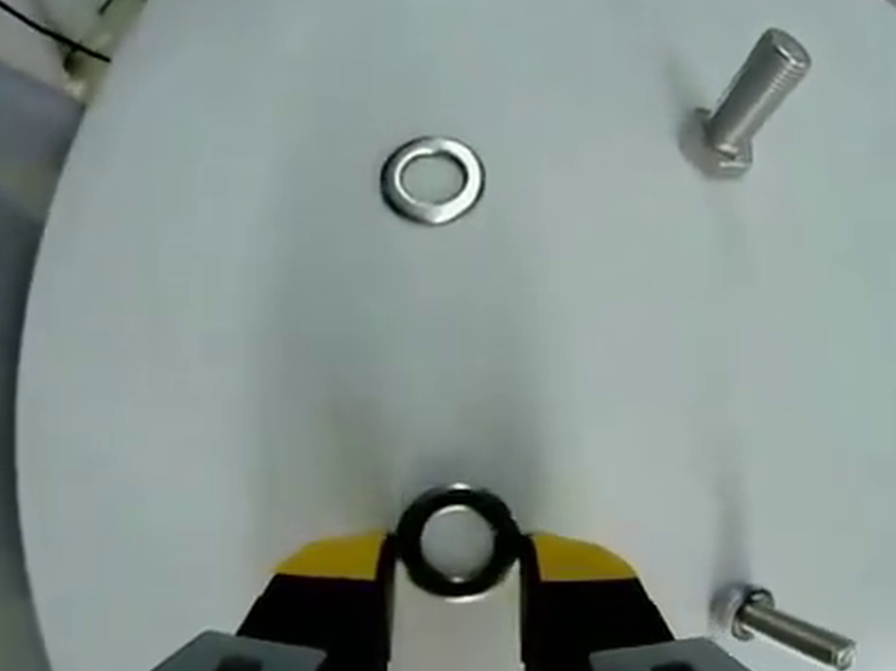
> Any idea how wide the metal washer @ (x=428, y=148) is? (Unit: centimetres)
3.5
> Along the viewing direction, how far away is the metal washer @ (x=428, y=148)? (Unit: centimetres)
15.0
